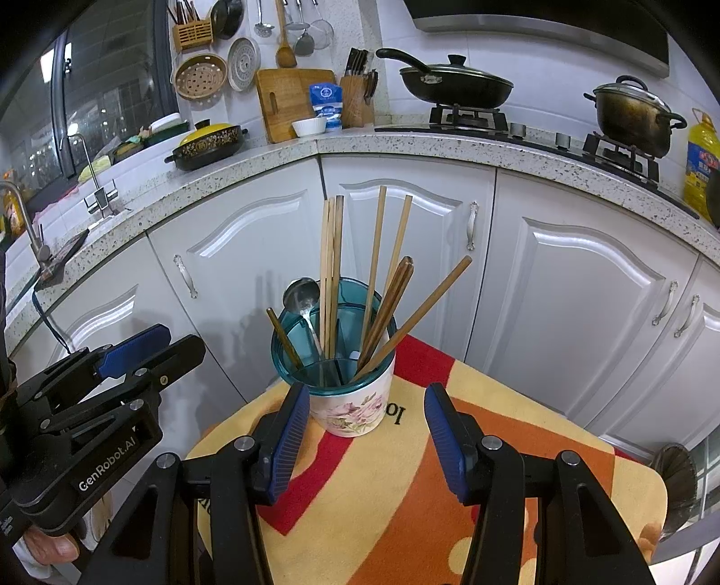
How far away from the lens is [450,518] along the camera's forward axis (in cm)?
21.7

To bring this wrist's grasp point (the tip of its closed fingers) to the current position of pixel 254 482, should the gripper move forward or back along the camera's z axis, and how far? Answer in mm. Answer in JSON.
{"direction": "back", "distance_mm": 68}

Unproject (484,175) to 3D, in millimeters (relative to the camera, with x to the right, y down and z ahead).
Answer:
(225, -266, 425)

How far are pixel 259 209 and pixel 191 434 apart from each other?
2.042 feet

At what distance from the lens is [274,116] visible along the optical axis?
2.210ft

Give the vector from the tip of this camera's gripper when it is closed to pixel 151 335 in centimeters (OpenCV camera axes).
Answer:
(-14.0, -2.6, 1.5)

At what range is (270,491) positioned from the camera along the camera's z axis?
0.200 feet

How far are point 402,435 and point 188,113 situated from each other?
122.2 centimetres

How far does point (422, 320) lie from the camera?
30.73 inches

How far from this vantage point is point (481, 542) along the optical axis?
45mm

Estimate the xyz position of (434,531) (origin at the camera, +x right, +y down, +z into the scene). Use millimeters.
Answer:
(71, 210, 210)

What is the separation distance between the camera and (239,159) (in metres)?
0.527

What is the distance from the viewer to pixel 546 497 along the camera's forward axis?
6.2 cm

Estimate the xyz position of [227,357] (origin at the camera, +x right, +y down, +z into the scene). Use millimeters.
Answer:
(-349, 97, 651)

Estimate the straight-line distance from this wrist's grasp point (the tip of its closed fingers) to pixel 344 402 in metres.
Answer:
0.109

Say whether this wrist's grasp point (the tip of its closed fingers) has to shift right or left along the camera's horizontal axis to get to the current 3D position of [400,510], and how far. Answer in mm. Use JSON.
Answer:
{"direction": "right", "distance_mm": 37}

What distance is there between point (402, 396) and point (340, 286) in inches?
6.27

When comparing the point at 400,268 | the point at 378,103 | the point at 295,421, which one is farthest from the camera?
the point at 378,103

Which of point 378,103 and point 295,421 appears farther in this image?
point 378,103

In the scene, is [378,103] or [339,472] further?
[378,103]

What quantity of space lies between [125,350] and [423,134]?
57.2 cm

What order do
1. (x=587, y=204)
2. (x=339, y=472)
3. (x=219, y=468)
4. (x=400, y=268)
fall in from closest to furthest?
1. (x=219, y=468)
2. (x=400, y=268)
3. (x=339, y=472)
4. (x=587, y=204)

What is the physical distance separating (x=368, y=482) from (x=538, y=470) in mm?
235

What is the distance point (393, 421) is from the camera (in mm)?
315

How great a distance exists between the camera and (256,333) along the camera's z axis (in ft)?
2.324

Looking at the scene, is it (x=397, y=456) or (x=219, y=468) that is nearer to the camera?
(x=219, y=468)

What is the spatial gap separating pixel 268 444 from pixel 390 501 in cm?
23.1
